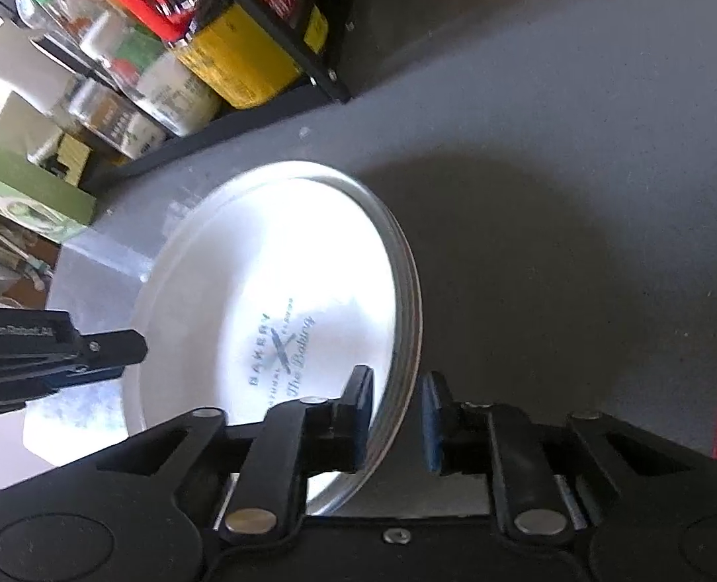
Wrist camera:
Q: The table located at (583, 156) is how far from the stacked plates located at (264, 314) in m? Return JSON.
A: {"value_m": 0.184}
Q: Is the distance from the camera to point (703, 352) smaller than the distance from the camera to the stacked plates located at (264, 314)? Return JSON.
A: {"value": true}
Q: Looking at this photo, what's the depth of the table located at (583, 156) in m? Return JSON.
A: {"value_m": 0.216}
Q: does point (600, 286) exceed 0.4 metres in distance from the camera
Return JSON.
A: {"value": false}
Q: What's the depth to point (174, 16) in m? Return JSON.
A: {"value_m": 0.258}
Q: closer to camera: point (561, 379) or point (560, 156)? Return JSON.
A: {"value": "point (561, 379)"}
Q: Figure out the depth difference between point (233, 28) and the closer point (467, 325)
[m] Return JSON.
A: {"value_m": 0.043}
